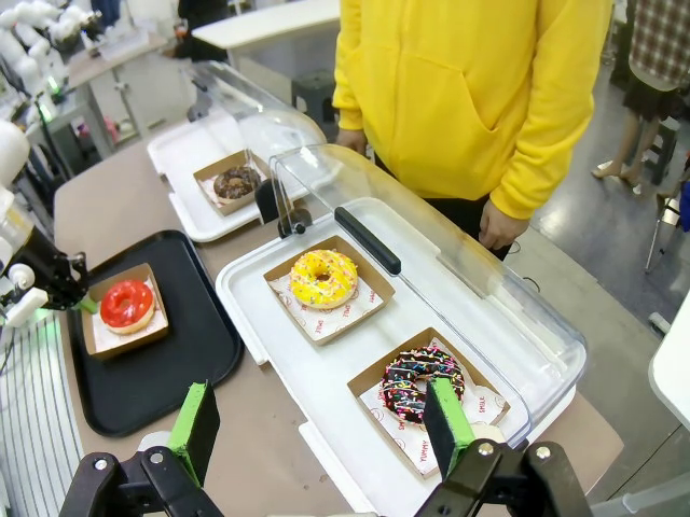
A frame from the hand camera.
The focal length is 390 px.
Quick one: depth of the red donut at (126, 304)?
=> 53.2 cm.
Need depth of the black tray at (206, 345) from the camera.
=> 51.4 cm.
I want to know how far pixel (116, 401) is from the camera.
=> 46.3 cm.
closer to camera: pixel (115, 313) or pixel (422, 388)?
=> Pixel (422, 388).
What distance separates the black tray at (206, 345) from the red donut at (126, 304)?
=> 15.1 cm.
